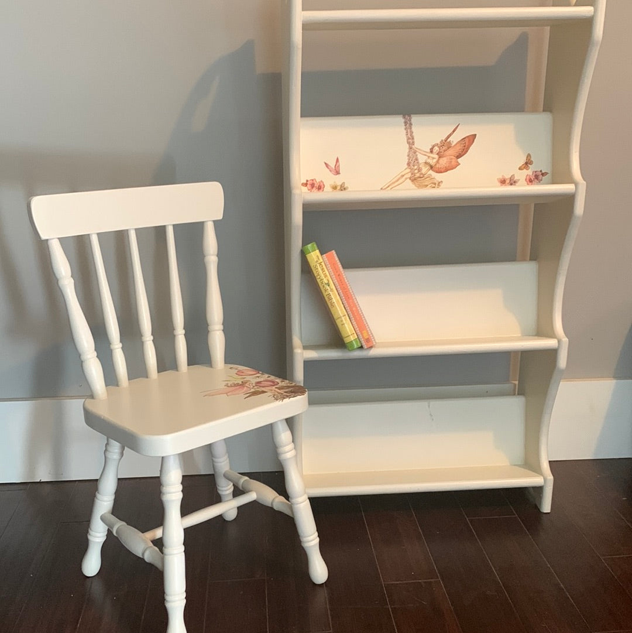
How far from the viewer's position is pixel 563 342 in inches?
59.8

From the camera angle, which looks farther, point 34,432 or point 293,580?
point 34,432

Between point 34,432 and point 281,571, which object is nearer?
point 281,571

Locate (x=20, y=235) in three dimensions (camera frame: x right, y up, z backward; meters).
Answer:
(-0.74, 0.21, -1.67)

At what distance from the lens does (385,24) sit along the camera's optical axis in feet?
4.47

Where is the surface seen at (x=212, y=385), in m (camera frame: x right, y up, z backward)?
(-0.21, -0.14, -1.37)

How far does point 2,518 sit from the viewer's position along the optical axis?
5.40 feet

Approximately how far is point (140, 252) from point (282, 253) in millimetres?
365

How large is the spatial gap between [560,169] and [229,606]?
1175mm

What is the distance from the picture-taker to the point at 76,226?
1300 mm

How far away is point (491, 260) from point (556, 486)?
0.63 m

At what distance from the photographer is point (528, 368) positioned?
1710 mm

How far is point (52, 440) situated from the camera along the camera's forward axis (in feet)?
5.88

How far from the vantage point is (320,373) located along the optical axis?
1.79m

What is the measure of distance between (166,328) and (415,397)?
26.9 inches

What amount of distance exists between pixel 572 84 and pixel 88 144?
1131mm

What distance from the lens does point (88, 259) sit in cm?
169

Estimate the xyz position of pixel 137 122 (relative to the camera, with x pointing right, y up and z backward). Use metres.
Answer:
(-0.44, 0.47, -1.62)

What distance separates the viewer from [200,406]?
4.10 feet

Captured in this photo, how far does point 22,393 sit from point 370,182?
3.54 feet
